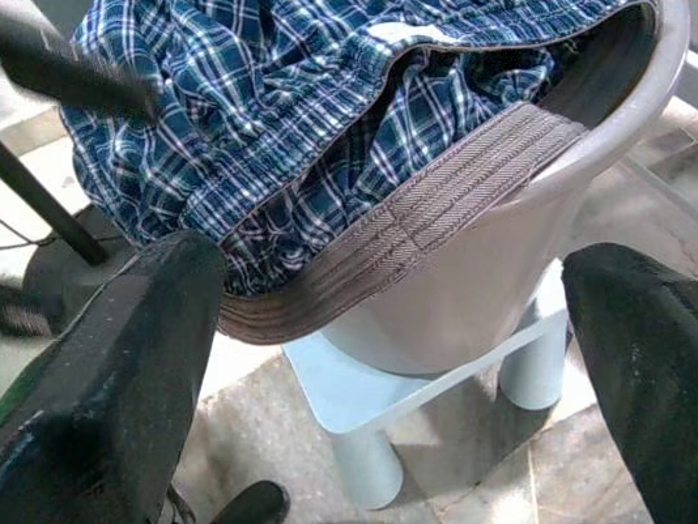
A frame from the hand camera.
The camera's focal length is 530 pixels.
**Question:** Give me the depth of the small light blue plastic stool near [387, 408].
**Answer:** 0.482 meters

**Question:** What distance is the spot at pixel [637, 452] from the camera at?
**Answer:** 0.079 meters

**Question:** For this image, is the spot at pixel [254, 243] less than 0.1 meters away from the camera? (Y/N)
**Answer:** N

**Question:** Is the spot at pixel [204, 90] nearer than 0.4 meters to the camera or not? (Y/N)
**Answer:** Y

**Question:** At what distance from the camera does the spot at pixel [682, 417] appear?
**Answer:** 0.068 meters

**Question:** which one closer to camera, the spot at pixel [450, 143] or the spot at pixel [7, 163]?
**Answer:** the spot at pixel [450, 143]

